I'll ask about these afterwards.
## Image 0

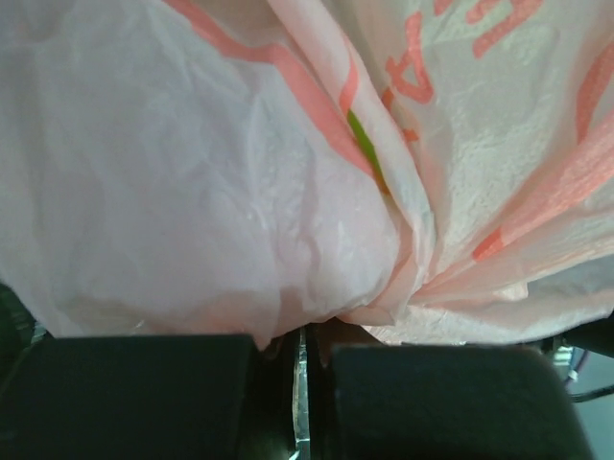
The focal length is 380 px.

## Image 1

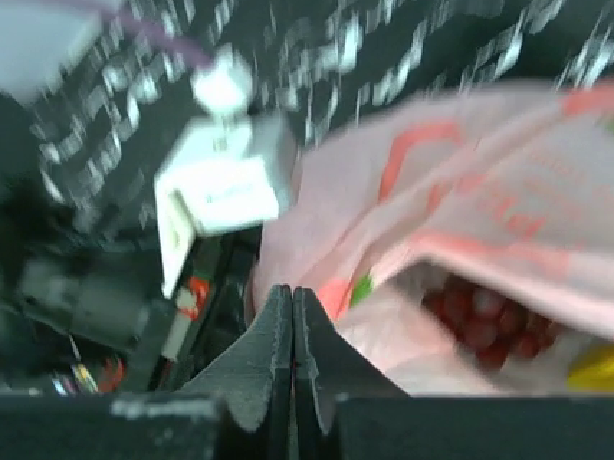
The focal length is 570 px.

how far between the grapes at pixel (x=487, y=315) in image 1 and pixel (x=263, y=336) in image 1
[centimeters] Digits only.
32.0
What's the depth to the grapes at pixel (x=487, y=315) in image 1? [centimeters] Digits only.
39.4
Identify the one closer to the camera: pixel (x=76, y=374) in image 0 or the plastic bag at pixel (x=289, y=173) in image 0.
pixel (x=76, y=374) in image 0
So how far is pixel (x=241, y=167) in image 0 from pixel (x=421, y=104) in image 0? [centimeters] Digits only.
6.4
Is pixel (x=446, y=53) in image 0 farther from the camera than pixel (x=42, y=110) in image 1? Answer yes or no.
No.
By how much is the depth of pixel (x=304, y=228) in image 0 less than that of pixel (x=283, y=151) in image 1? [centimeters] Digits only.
11.0
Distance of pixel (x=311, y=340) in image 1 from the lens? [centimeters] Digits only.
10.4
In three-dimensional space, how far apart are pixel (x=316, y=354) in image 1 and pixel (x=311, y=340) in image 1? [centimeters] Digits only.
0.8
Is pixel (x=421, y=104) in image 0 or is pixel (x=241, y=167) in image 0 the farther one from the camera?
pixel (x=421, y=104) in image 0
